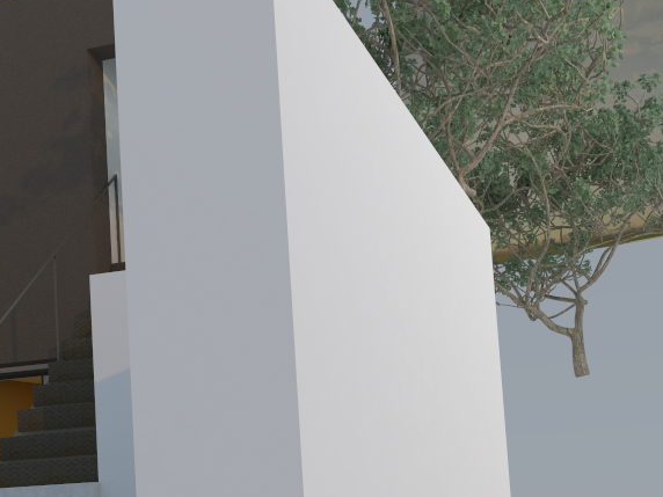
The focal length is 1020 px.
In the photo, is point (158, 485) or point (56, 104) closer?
point (158, 485)

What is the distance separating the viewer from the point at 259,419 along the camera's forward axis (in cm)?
269

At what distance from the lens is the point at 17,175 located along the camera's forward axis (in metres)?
10.4

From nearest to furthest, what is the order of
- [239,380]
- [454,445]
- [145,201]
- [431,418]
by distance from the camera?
[239,380] < [145,201] < [431,418] < [454,445]

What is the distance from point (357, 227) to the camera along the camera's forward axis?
3492 millimetres

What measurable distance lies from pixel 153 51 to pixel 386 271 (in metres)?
1.27

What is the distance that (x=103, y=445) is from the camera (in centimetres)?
724

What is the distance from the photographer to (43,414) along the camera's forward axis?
8208 millimetres

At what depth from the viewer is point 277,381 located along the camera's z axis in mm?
2690

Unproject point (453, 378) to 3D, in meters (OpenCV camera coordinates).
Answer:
(0.60, 0.63, 4.96)

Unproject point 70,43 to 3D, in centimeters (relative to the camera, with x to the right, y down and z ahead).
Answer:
(-260, -201, 1051)

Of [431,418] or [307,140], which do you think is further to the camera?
[431,418]

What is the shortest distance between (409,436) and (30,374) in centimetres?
780

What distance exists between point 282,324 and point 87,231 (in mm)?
7692

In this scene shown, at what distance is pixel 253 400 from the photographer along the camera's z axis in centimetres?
270

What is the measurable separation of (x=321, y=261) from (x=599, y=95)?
7.76m

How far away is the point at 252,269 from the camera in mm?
2772

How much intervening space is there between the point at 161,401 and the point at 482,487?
310 centimetres

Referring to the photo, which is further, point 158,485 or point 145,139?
point 145,139

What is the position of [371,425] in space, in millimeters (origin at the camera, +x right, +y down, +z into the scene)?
(133, 586, 3353)

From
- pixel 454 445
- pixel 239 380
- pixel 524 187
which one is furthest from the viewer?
pixel 524 187

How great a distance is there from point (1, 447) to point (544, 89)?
26.9 ft

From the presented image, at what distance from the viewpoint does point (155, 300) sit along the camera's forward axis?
284 cm
